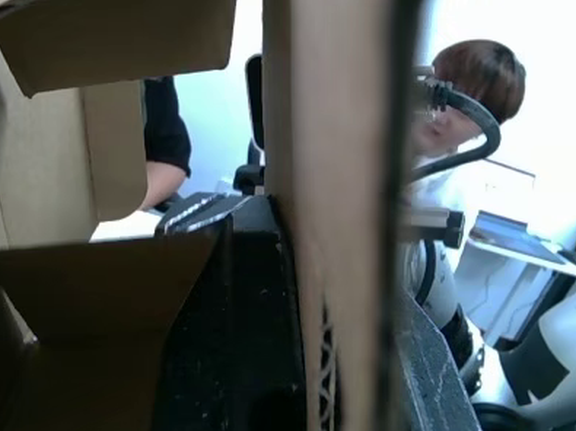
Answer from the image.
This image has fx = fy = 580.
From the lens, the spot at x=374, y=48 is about 5.1 centimetres away.
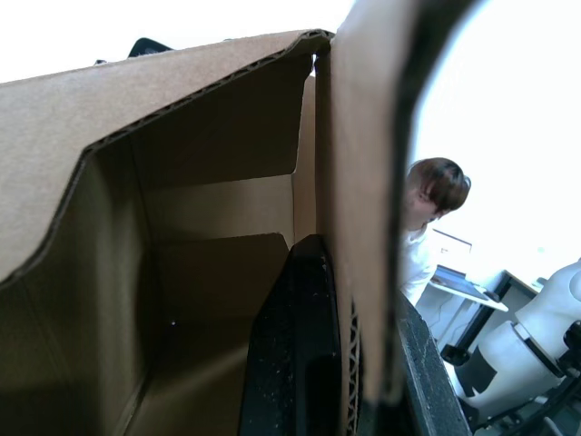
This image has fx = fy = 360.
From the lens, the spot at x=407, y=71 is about 6.7 centimetres away.
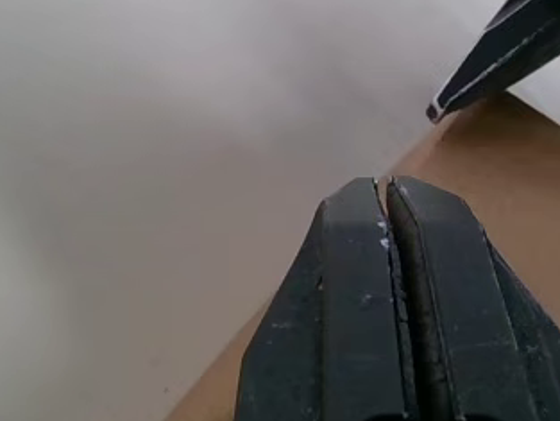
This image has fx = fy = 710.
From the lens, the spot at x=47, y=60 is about 17.8 centimetres away.
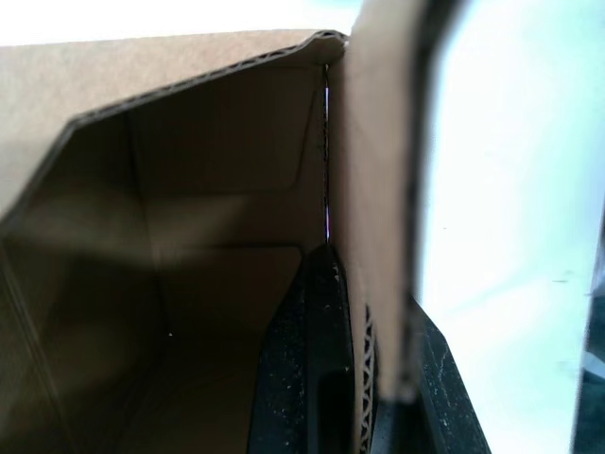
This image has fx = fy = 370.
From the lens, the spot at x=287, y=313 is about 6.9 centimetres away.
